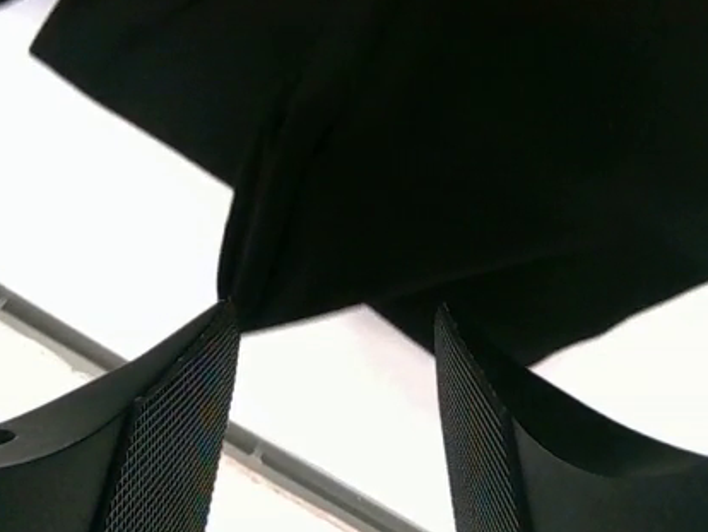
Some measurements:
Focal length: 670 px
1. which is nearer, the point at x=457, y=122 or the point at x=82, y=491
the point at x=82, y=491
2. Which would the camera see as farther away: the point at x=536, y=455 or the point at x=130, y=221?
the point at x=130, y=221
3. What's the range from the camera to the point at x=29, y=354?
341 millimeters
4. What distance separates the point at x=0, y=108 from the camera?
239 millimeters
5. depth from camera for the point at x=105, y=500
75 millimeters
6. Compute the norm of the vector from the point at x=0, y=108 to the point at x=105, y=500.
209 millimeters
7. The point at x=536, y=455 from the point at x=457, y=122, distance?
118 millimeters
